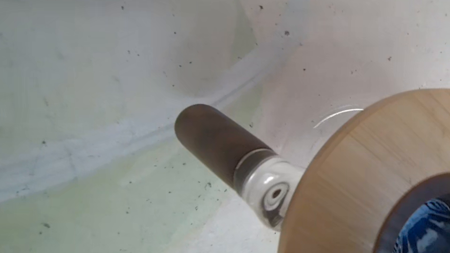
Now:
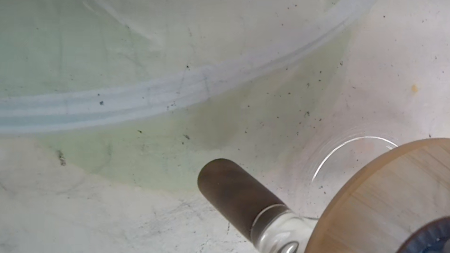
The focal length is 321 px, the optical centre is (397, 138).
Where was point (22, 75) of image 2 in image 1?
out of view
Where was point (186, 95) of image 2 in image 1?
[43, 177]
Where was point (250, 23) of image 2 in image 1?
[130, 86]
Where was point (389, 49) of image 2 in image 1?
[310, 106]
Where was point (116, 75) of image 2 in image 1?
out of view
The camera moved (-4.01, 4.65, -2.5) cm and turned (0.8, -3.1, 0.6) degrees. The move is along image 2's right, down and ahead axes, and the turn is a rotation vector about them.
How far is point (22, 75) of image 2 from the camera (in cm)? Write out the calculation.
Match in image 1: out of view, so can't triangulate
Estimated depth ~ 16.4 cm
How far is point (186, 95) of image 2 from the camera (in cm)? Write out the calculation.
Match in image 1: (43, 177)
Lens distortion: small
Corrected for the turn = (43, 177) rotated by (-0.8, 3.1, -0.6) degrees = (79, 183)
Parallax in x = 79 - 186 = -107 px
Pixels from centre = 79 - 397 = -318 px
Depth = (focal length * move right - pixels from centre * move ahead) / parallax = (321 * (-4.01) - (-318) * (-2.5)) / (-107) = (-1287.21 - 795) / (-107) = -2082.21 / (-107) = 19.5 cm
